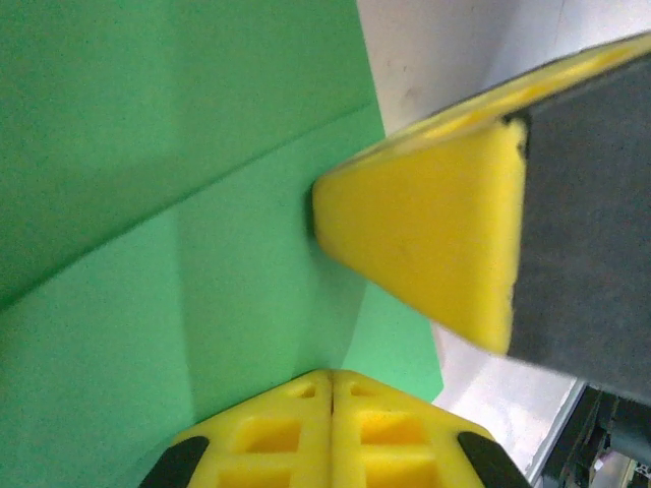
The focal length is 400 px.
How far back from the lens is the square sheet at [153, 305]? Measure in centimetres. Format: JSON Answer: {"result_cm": 6.2}
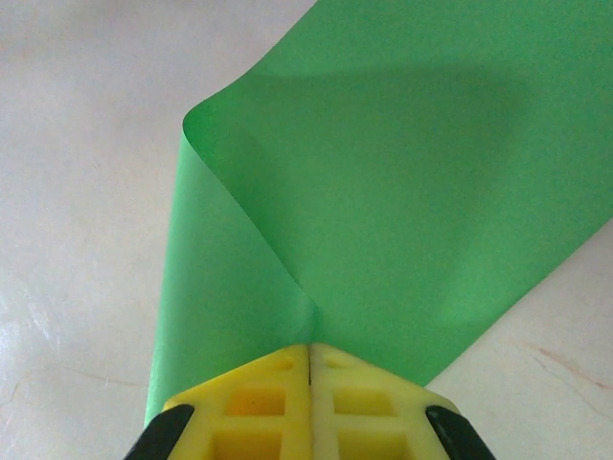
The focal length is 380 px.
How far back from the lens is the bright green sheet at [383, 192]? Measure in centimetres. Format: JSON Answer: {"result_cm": 10.0}
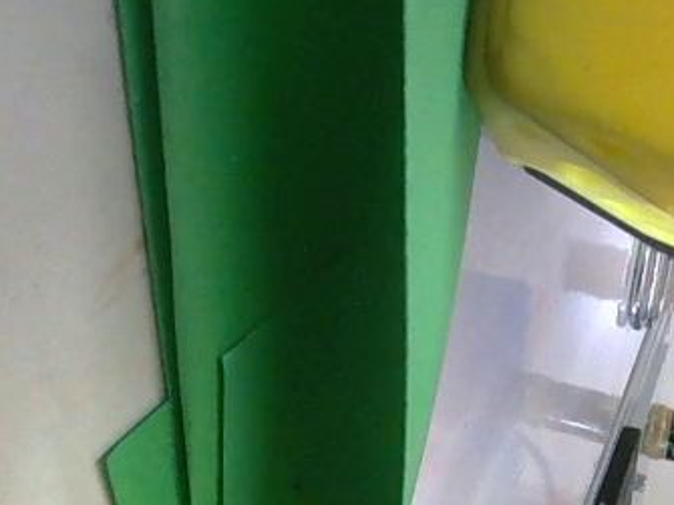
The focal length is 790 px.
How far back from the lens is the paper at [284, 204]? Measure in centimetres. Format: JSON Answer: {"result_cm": 6.8}
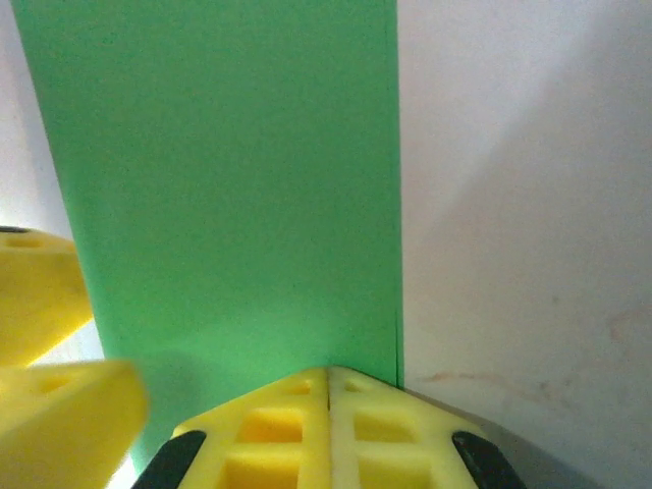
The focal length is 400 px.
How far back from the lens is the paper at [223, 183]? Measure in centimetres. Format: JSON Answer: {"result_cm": 8.9}
